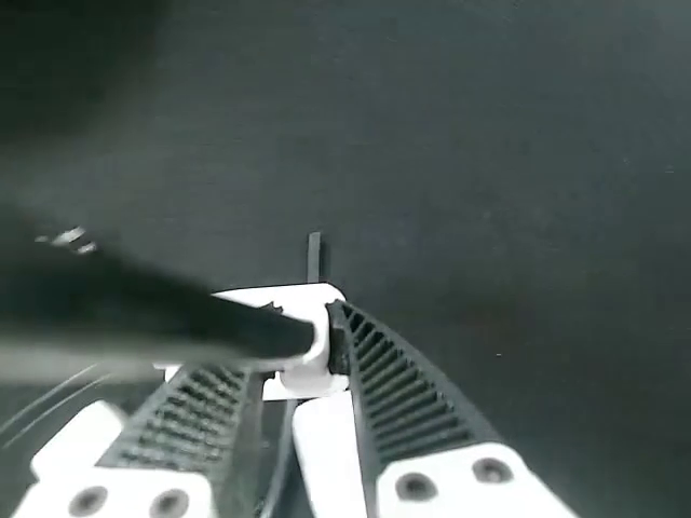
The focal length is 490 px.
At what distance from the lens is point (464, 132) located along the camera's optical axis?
10.45 inches

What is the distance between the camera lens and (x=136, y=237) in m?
0.251

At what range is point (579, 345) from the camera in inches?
8.58

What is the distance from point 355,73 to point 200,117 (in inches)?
3.64

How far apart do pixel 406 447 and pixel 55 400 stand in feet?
0.646

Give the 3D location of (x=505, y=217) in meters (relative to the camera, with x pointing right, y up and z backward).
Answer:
(0.083, 0.017, -0.245)

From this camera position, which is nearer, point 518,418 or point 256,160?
point 518,418

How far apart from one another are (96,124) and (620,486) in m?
0.312

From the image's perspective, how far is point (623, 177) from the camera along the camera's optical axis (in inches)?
9.82

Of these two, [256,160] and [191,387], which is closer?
[191,387]

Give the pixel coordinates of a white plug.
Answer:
(283, 307)

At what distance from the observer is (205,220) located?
9.95 inches

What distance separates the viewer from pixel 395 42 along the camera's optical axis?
293mm

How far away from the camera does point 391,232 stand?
245mm

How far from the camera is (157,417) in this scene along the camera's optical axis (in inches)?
3.51

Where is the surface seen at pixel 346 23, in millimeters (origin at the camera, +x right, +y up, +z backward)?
(4, 139, -301)

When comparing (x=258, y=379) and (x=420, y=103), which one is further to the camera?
(x=420, y=103)

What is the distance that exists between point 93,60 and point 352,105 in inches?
6.40
